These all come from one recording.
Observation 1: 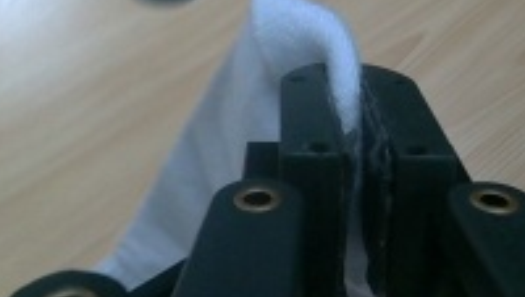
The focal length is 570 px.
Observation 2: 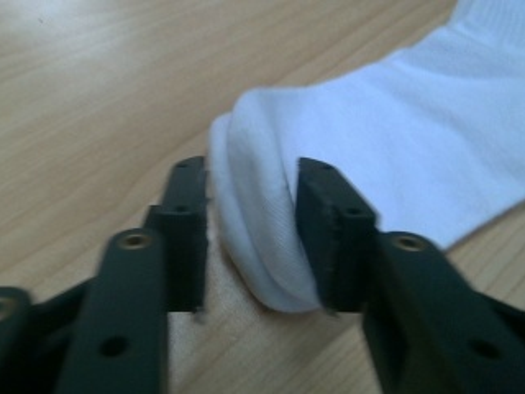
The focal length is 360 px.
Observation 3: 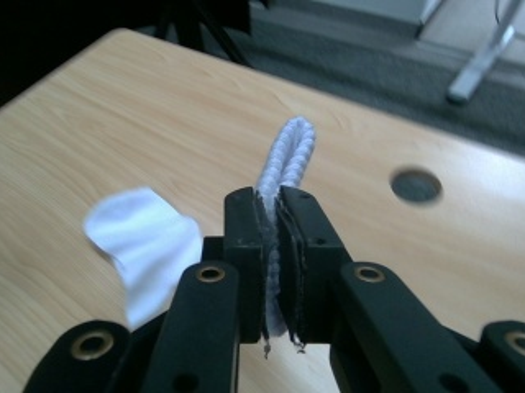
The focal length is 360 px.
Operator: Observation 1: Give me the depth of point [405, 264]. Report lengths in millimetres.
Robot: 85
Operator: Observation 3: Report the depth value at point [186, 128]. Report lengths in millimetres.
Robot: 447
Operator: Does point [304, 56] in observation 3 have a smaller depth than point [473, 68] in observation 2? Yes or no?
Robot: no
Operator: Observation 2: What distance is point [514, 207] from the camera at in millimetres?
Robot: 150
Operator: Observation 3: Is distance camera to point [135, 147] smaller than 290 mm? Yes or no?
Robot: no
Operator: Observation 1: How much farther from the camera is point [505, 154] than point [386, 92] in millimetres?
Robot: 199
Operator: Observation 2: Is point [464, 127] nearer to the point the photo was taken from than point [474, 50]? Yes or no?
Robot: yes
